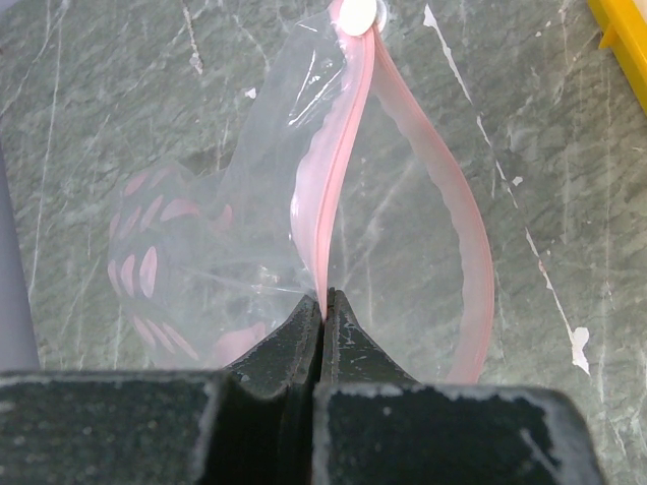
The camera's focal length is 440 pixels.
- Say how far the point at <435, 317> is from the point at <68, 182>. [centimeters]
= 42.1
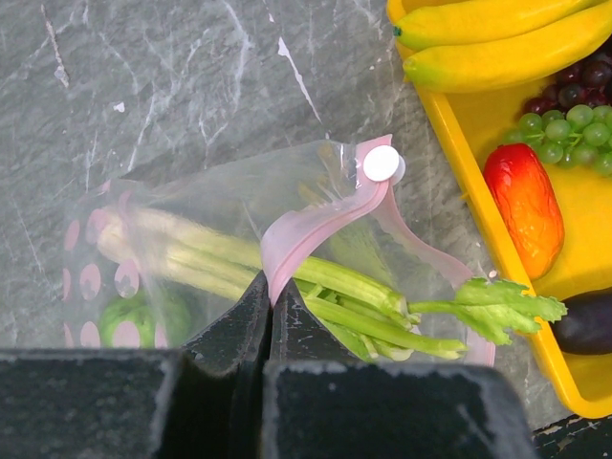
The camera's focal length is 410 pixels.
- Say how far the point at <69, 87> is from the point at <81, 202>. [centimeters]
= 12.6
